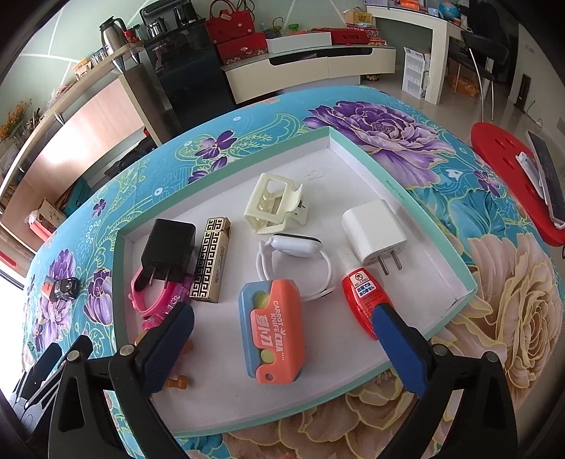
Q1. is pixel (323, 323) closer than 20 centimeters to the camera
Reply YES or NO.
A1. YES

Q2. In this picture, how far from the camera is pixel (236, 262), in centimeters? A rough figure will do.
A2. Approximately 19 centimeters

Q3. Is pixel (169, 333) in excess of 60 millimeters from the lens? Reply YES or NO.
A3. YES

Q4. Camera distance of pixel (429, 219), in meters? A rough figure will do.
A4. Approximately 0.14 meters

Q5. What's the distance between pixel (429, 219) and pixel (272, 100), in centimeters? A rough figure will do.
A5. Approximately 33 centimeters

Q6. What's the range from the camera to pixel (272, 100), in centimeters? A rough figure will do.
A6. Approximately 33 centimeters

